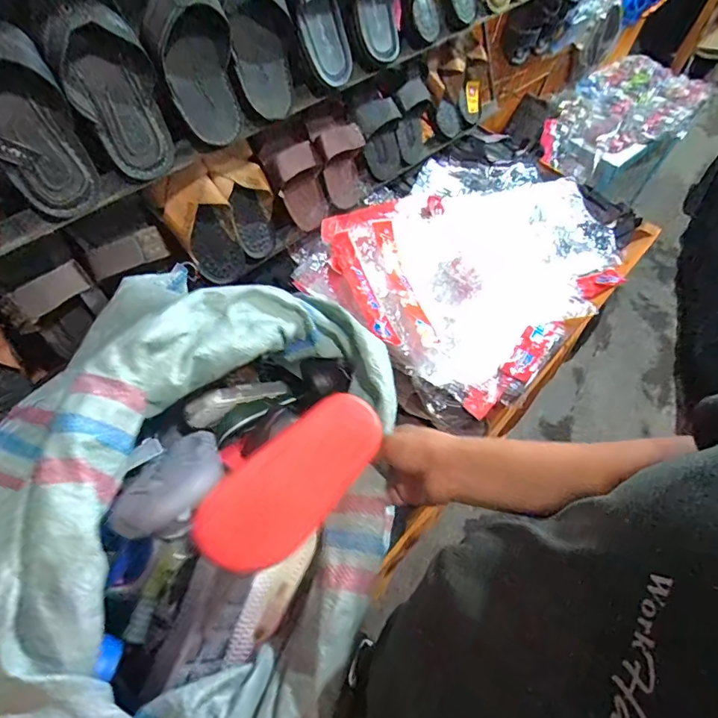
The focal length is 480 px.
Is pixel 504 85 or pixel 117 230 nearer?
pixel 117 230

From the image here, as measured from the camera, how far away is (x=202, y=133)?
2.045ft

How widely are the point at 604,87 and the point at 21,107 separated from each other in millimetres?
2007

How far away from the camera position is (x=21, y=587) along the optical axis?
340 millimetres

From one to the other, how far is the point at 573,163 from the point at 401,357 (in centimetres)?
124.7

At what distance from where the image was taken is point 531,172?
116.4 centimetres

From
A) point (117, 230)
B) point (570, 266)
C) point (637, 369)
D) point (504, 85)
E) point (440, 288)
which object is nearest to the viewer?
point (117, 230)

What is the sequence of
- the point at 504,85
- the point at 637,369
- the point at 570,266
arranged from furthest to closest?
the point at 637,369 → the point at 504,85 → the point at 570,266

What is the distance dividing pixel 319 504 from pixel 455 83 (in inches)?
39.25

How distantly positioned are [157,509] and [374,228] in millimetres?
673

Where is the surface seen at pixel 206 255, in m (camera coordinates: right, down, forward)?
(-0.241, -0.164, 0.759)

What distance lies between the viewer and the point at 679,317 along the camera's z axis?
2.048m

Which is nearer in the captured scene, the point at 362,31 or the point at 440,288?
the point at 362,31

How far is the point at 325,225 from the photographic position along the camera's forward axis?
0.895 m

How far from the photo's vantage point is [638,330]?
1951mm

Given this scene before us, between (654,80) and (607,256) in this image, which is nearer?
(607,256)

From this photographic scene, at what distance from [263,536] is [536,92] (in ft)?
5.514

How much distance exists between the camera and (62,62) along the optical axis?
49.8cm

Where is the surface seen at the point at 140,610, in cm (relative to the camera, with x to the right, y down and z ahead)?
(-18.9, 21.7, 41.5)

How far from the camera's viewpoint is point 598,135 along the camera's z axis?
1.592 meters

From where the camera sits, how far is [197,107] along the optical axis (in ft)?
1.989

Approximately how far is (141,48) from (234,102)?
0.127 meters

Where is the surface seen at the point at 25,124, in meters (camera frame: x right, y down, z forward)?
(-0.342, -0.241, 0.492)
